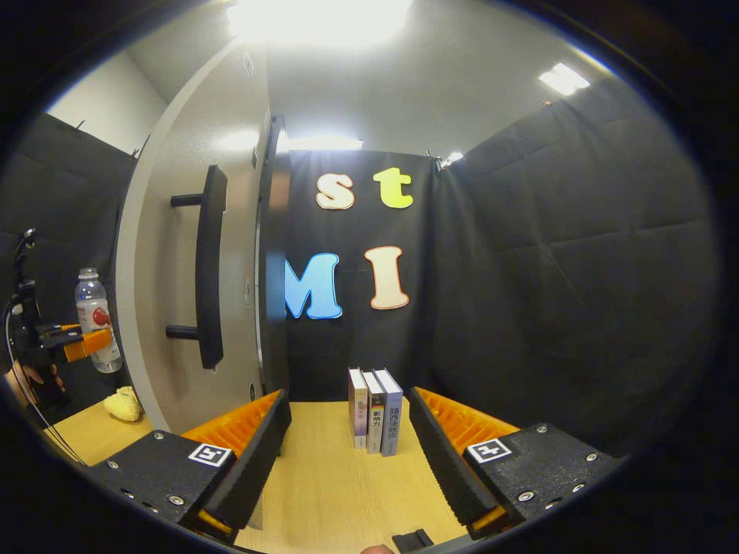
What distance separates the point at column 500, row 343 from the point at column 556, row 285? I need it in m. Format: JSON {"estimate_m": 0.28}
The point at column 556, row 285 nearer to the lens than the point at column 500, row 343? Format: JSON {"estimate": true}
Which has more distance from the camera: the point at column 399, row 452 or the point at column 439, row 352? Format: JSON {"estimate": "point at column 439, row 352"}
